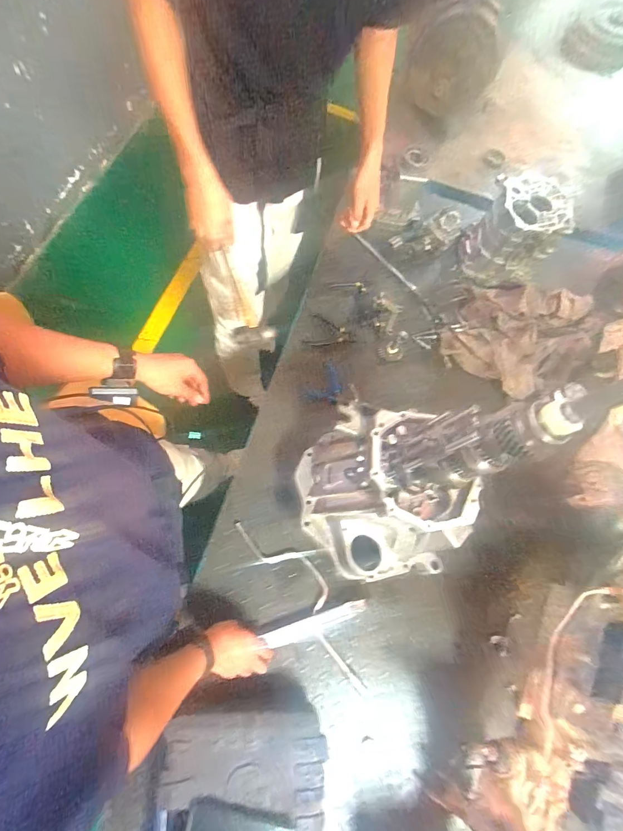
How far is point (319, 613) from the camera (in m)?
0.743
